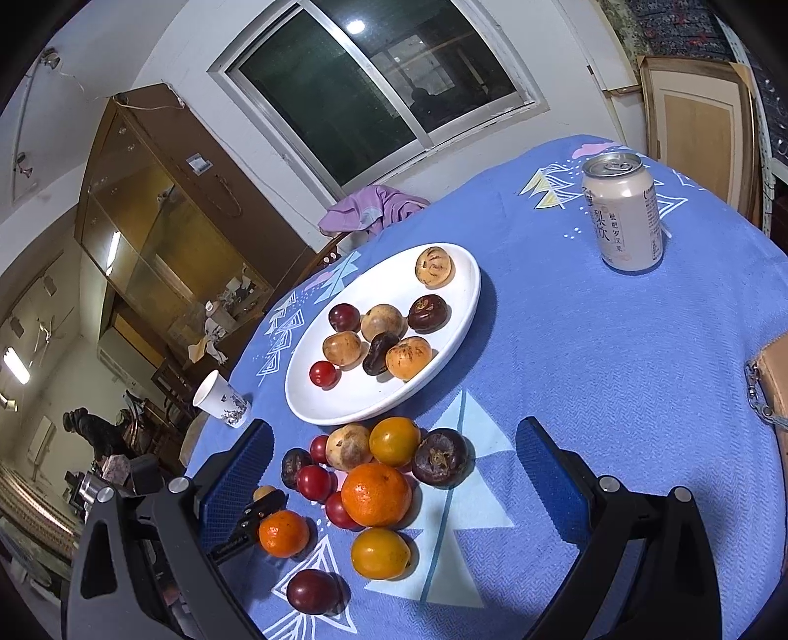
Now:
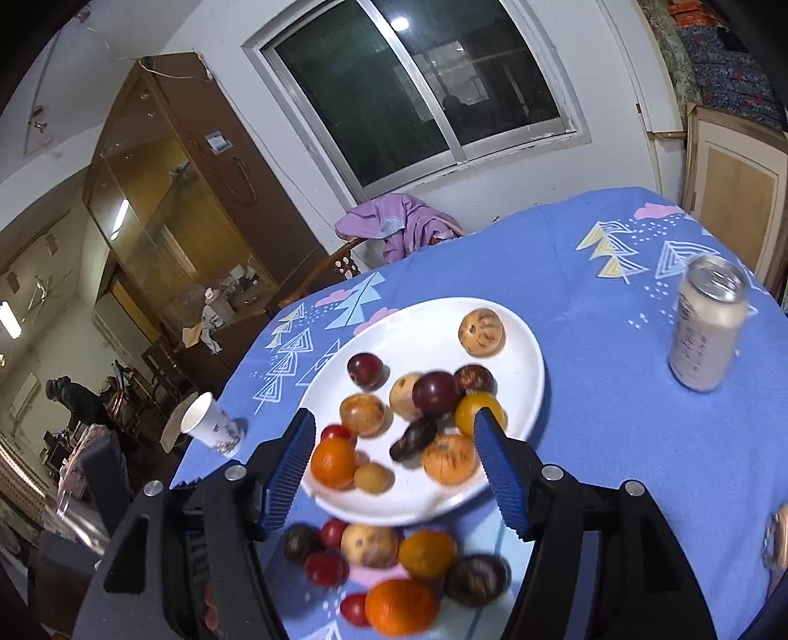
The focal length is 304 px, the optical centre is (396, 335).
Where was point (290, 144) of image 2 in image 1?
[267, 156]
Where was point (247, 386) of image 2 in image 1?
[251, 367]
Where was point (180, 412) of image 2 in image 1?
[195, 428]
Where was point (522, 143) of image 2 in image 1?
[484, 121]
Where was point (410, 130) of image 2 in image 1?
[376, 127]
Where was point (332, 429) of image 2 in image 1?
[318, 365]
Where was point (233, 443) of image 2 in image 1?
[240, 412]
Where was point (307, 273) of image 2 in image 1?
[299, 273]
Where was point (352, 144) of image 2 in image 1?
[325, 148]
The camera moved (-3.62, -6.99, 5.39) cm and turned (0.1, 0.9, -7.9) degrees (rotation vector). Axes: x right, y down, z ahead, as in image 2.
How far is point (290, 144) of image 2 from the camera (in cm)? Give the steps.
Same point in image 1: (267, 156)
Lens distortion: too large to triangulate
Estimated depth ≈ 116.6 cm
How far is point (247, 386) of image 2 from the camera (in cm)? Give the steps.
Same point in image 1: (251, 367)
Lens distortion: too large to triangulate
Estimated depth ≈ 52.2 cm
